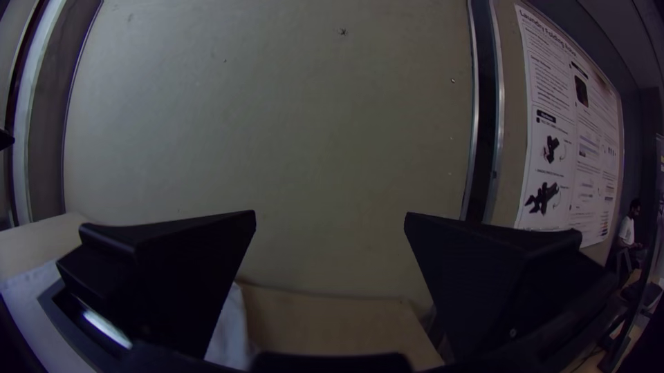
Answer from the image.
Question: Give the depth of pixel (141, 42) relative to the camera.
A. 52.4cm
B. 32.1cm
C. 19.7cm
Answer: A

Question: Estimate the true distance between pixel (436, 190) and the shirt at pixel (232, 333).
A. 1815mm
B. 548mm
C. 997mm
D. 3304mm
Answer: B

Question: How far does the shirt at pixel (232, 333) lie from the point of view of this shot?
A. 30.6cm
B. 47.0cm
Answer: A

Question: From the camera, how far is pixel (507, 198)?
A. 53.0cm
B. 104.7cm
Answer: A

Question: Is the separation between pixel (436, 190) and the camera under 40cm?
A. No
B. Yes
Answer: A

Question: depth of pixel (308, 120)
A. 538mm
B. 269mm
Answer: A

